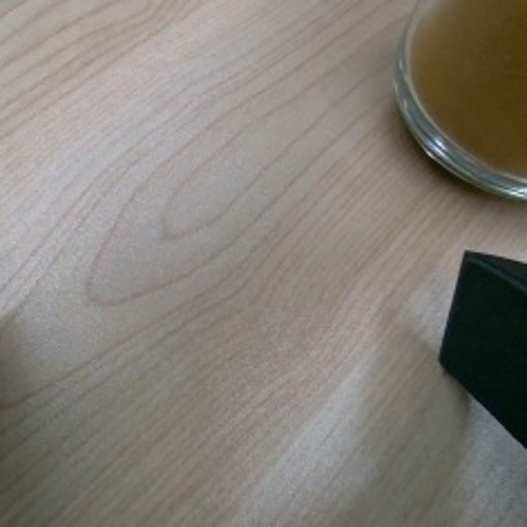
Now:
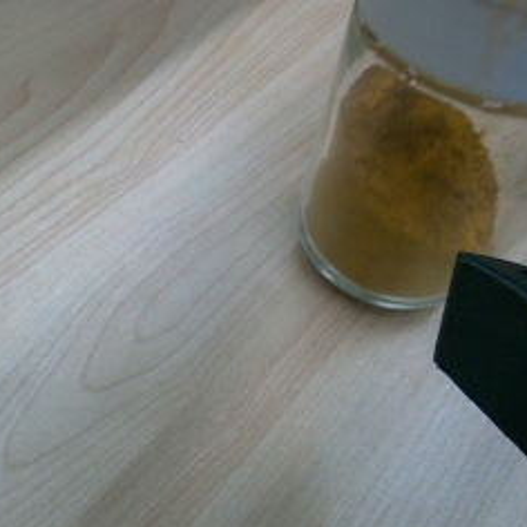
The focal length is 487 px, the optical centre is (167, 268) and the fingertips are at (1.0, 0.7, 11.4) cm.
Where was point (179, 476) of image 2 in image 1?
[230, 426]
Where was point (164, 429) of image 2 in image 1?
[205, 360]
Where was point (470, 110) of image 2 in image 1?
out of view
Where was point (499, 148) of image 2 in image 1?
out of view
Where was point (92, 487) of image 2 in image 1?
[106, 438]
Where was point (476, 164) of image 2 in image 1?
out of view
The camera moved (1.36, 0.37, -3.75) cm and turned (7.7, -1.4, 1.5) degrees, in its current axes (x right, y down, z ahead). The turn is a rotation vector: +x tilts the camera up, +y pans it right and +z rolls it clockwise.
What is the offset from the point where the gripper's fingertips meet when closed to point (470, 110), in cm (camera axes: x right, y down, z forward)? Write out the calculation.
Match in image 1: out of view, so can't triangulate
Estimated depth: about 12.8 cm
Right of the camera = (x - centre x) * depth / focal length = (470 - 167) * 12.8 / 487 = 8.0 cm
Down from the camera = (y - centre y) * depth / focal length = (110 - 268) * 12.8 / 487 = -4.2 cm
From the fingertips = (right, down, depth) - fingertips = (8.0, -4.2, 12.8) - (1.0, 0.7, 11.4) = (7.0, -4.9, 1.4) cm
Is that point where the fingertips would close? no
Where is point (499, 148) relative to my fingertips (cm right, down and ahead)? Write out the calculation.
Match in image 1: out of view, so can't triangulate
Estimated depth: about 13.2 cm
Right of the camera = (x - centre x) * depth / focal length = (499 - 167) * 13.2 / 487 = 9.0 cm
Down from the camera = (y - centre y) * depth / focal length = (148 - 268) * 13.2 / 487 = -3.3 cm
From the fingertips = (right, down, depth) - fingertips = (9.0, -3.3, 13.2) - (1.0, 0.7, 11.4) = (8.0, -4.0, 1.8) cm
Is that point where the fingertips would close? no
